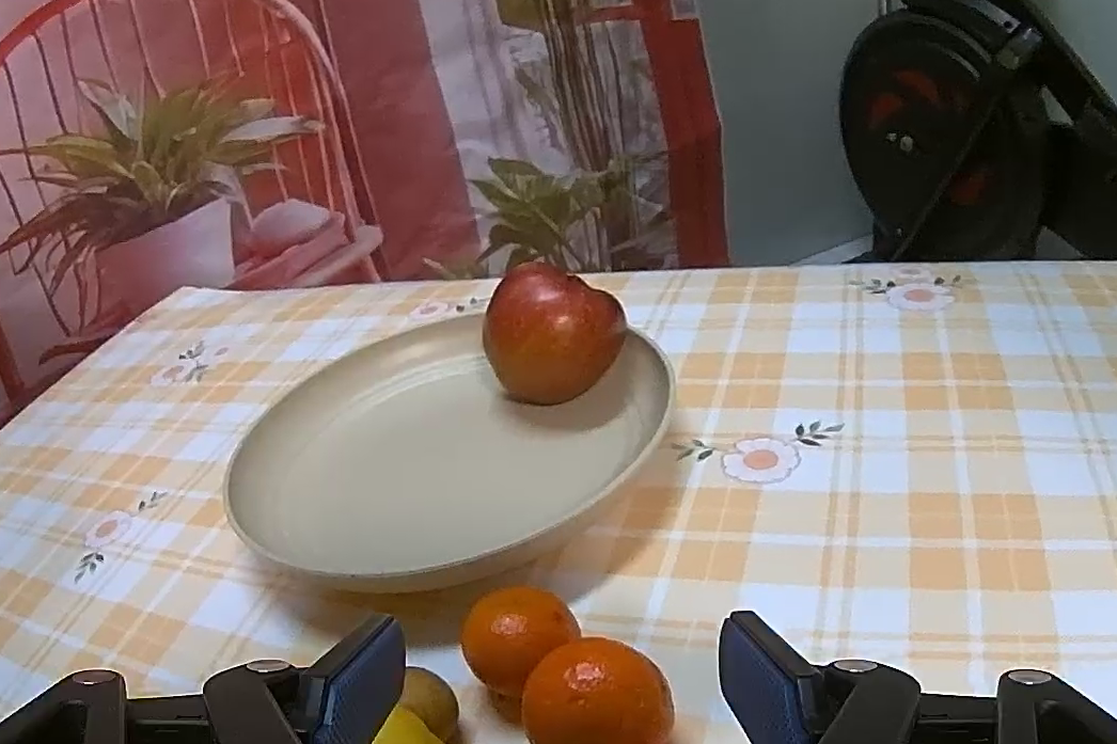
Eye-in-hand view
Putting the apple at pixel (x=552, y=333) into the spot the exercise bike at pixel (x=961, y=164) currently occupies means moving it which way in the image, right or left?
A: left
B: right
B
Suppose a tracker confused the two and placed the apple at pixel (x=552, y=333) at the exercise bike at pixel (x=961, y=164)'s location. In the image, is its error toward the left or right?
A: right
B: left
A
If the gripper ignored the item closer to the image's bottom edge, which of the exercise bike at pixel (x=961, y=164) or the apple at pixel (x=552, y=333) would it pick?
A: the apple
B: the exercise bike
B
